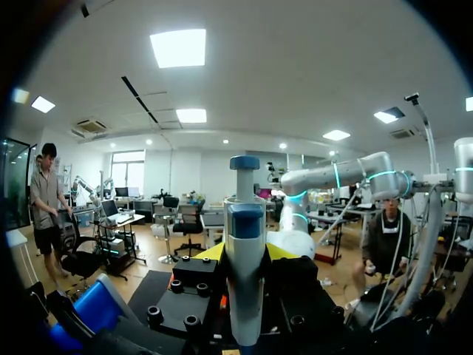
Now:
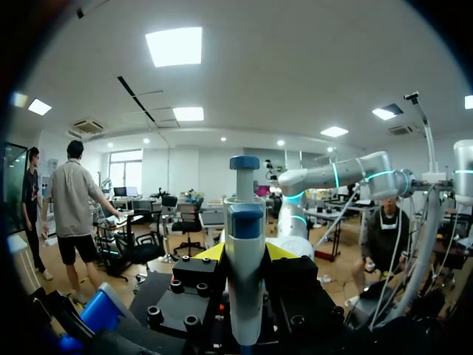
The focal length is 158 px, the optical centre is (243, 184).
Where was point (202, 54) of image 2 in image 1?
[206, 55]
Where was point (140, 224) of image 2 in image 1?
[141, 224]
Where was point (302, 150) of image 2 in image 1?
[304, 154]
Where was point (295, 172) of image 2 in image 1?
[297, 172]
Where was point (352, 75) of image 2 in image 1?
[354, 78]
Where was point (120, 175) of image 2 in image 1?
[122, 175]
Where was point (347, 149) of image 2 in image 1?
[349, 152]
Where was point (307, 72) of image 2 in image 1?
[310, 75]
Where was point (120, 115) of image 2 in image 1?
[123, 115]
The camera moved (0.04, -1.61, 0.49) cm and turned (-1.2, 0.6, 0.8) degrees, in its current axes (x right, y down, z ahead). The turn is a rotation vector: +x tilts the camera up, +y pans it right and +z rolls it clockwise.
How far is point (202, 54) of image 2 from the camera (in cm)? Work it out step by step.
Same point in image 1: (206, 55)
Lens distortion: too large to triangulate
Depth by eye ≈ 128.7 cm
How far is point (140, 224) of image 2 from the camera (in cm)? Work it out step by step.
Same point in image 1: (141, 224)
Lens distortion: too large to triangulate
Depth by eye ≈ 393.9 cm
